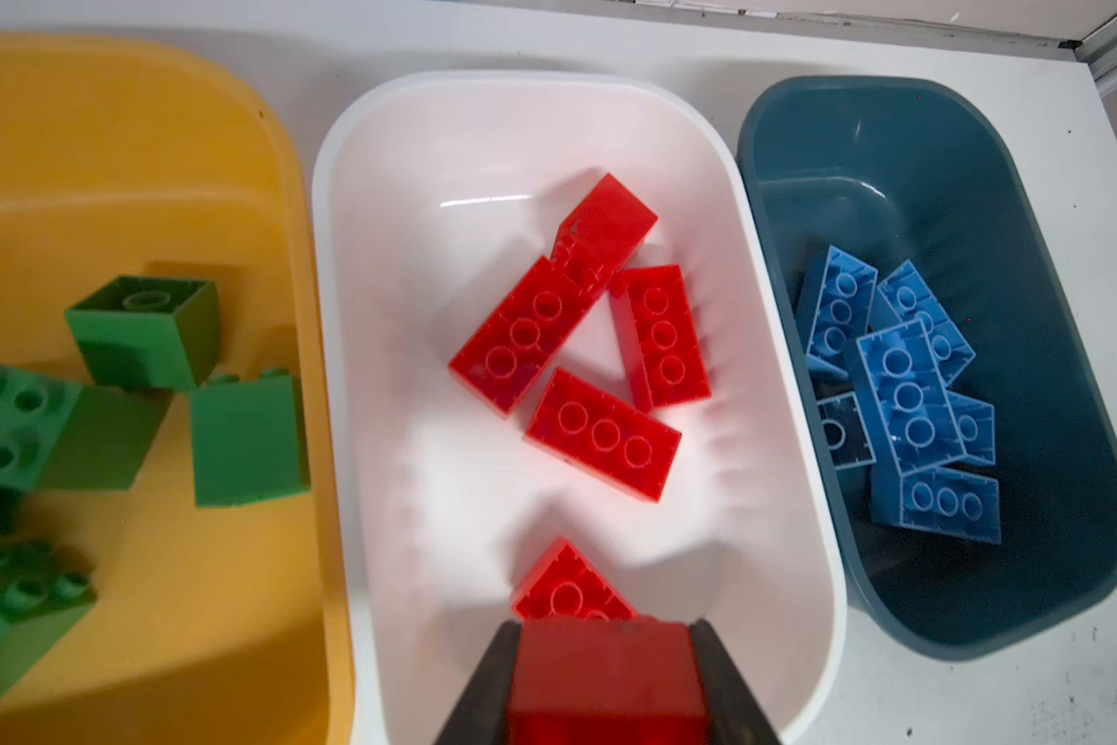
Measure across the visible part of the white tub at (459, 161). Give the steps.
True span ~ 16.4 cm
Edge pixels: (332, 436), (799, 401)
Span in pixels = sqrt((799 - 332)**2 + (436 - 401)**2) = 468 px
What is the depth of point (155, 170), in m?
0.19
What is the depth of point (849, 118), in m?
0.25
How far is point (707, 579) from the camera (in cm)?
22.3
